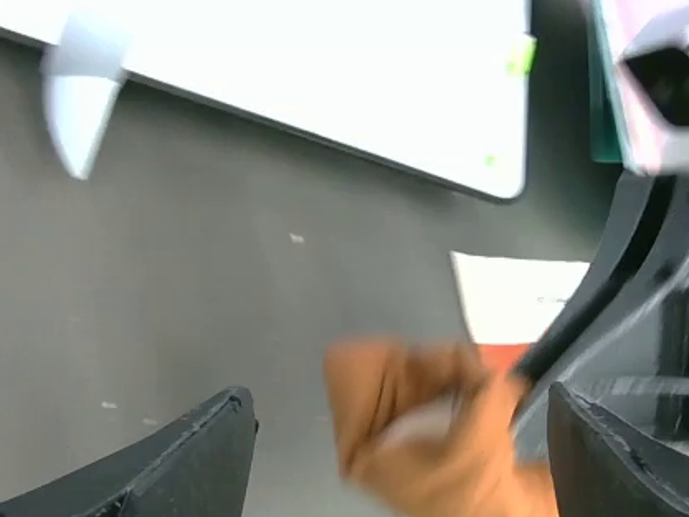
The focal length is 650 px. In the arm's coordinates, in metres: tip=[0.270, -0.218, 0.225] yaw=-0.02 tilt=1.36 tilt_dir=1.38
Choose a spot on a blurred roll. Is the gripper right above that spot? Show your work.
Blurred roll: pixel (435, 448)
Spot straight below the gripper: (124, 504)
Gap right in the picture ≈ 0.030 m
Gap up in the picture ≈ -0.003 m
Picture right, in the arm's axes = (cos(yaw), sin(yaw)) = (cos(-0.02), sin(-0.02)) = (1.000, -0.020)
Picture up, in the arm's axes = (-sin(yaw), cos(yaw)) = (0.020, 1.000)
Move = gap right × picture right + gap up × picture up = 0.030 × (1.000, -0.020) + (-0.003) × (0.020, 1.000) = (0.030, -0.004) m
Target = tip + move = (0.270, -0.218) + (0.030, -0.004) = (0.300, -0.222) m
Length of the move = √(0.030² + (-0.004)²) = 0.030 m
Lined up (within 0.02 m)? 0.030 ≥ 0.02, so no
